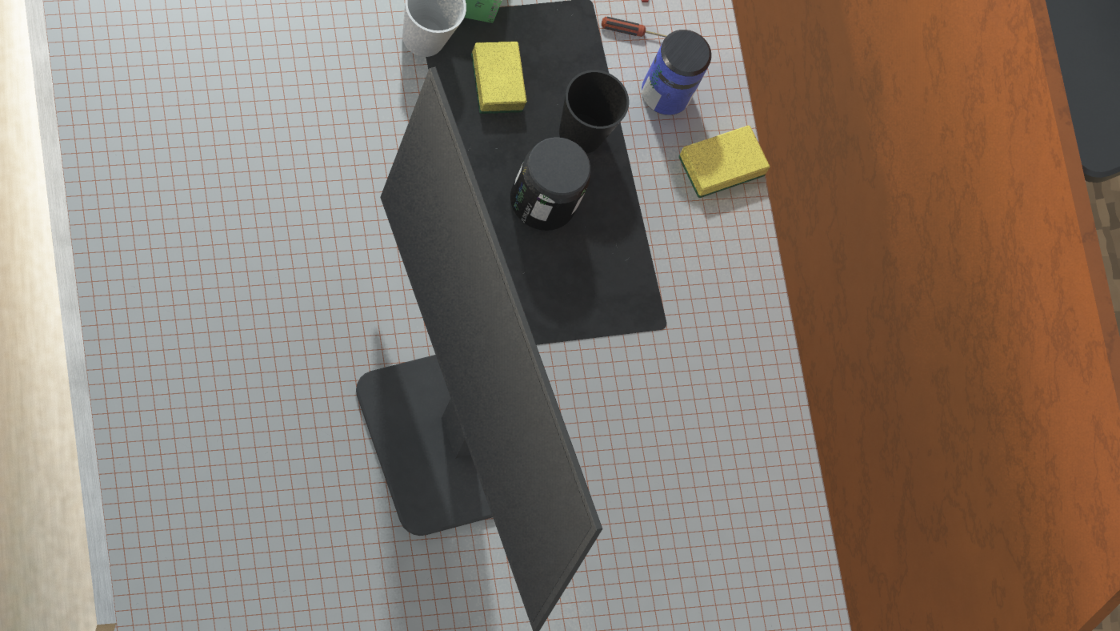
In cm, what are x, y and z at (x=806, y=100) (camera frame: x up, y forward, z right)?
(30.3, 551.0, 34.7)

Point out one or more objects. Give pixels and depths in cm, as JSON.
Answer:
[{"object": "can", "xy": [676, 72], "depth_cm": 493.9}]

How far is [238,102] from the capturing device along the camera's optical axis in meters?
4.932

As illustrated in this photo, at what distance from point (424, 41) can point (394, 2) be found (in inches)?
4.04

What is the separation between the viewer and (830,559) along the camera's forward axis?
15.921 feet

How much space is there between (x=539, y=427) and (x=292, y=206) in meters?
0.638

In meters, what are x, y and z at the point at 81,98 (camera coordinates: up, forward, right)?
(0.271, 4.891, -0.599)

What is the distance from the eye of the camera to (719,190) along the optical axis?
5.017 m

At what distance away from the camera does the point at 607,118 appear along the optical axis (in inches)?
196.48

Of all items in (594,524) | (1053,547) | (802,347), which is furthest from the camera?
(802,347)

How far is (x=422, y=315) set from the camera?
4.748m

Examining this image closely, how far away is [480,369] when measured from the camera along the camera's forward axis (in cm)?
456.7

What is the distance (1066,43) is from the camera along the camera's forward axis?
5.752m

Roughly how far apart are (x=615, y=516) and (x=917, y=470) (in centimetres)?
52.6

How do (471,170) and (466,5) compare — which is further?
(466,5)

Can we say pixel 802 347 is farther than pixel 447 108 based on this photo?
Yes

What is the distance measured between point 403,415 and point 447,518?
0.141 metres

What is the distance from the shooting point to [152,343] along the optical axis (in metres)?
4.783
